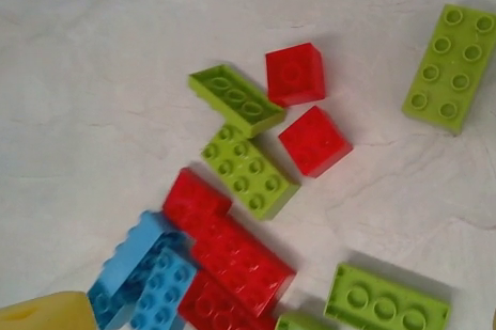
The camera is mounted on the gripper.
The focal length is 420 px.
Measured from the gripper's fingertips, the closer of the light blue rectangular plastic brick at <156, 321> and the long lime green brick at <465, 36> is the long lime green brick.
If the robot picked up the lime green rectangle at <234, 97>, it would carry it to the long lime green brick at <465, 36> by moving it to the right in the frame.
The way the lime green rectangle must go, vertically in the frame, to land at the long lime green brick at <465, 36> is up.
